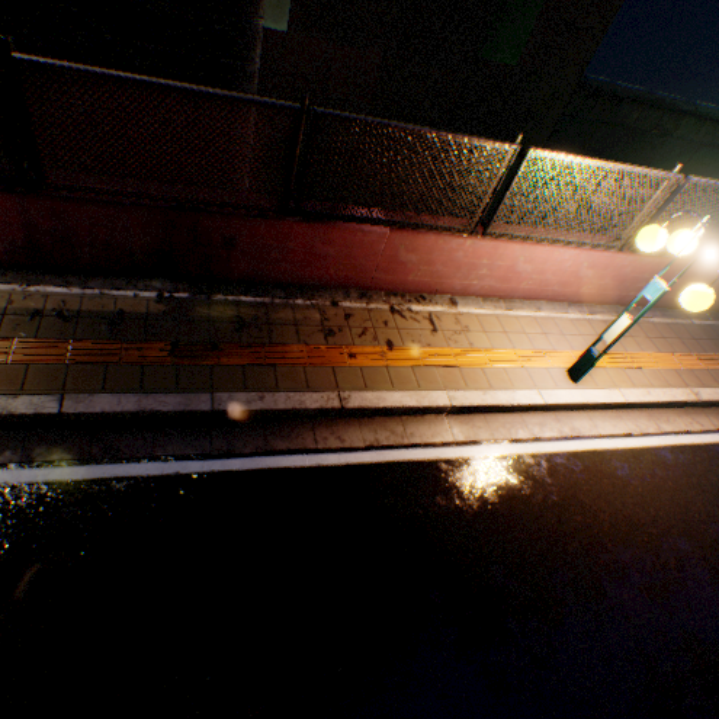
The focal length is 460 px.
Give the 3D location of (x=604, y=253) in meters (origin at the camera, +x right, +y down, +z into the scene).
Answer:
(3.63, -1.56, 7.13)

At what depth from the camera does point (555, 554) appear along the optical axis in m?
4.90

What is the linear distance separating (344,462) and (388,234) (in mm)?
2905

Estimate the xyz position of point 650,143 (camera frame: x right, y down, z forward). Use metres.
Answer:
(13.08, -9.74, 22.00)

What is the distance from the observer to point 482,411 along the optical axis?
5906 millimetres

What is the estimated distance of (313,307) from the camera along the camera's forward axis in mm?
6112

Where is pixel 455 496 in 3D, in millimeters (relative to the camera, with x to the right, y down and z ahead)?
(1032, 1482, 5034)

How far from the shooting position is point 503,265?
6.81 metres

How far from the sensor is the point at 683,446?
6596 millimetres

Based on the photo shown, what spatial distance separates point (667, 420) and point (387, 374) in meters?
4.31

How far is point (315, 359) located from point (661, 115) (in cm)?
2306

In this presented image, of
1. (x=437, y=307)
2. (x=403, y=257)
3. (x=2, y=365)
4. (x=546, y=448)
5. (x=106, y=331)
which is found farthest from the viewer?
(x=437, y=307)

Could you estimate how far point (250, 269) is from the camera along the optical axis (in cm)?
586

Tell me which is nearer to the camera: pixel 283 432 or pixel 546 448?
pixel 283 432

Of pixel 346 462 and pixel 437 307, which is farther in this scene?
pixel 437 307

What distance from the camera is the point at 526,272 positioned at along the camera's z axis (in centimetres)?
704

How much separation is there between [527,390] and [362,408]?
236 centimetres

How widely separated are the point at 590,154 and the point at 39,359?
2375 centimetres

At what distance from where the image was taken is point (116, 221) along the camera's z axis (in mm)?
4976

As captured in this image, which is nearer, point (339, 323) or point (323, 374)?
point (323, 374)

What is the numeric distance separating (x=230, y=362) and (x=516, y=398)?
3.58 meters

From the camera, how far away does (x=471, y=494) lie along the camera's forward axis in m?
5.10

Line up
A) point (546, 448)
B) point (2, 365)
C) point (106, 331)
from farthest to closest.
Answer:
1. point (546, 448)
2. point (106, 331)
3. point (2, 365)
